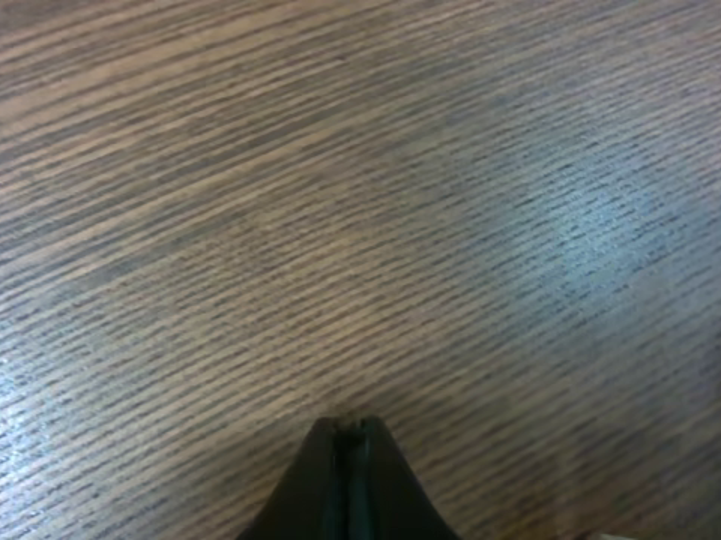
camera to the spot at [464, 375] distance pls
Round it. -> 11 centimetres
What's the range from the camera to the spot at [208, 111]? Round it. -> 10 centimetres
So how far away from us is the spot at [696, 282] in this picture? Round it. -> 12 centimetres
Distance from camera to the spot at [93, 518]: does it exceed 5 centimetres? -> Yes
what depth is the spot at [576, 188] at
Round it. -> 12 centimetres
